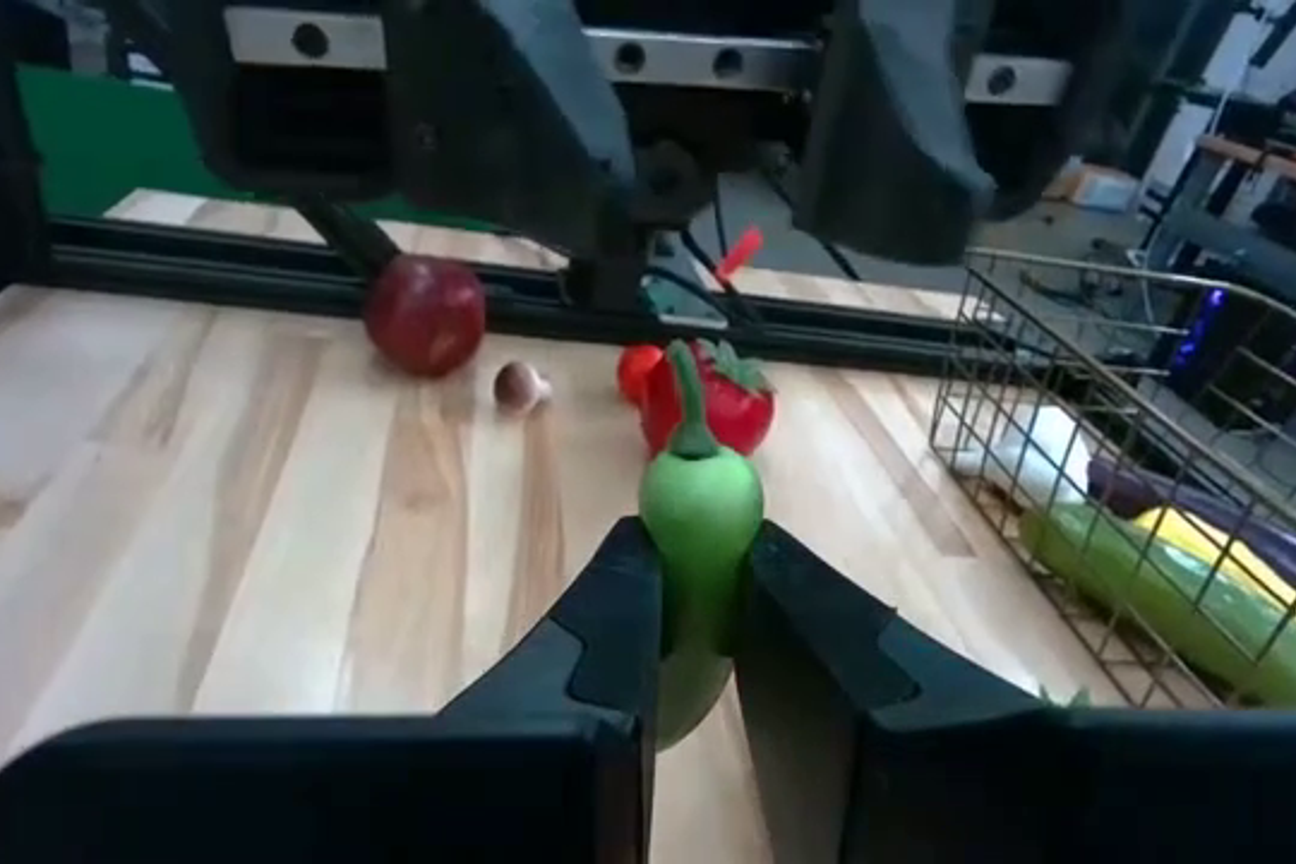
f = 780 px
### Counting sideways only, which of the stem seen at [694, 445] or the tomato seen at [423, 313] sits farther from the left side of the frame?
the stem

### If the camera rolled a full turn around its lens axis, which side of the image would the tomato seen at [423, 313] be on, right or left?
left

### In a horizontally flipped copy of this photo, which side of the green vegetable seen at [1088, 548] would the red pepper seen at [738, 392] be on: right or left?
right

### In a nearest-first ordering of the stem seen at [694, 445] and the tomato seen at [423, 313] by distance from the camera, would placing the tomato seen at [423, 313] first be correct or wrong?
wrong

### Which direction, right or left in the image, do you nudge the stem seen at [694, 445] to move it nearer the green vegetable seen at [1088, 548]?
right

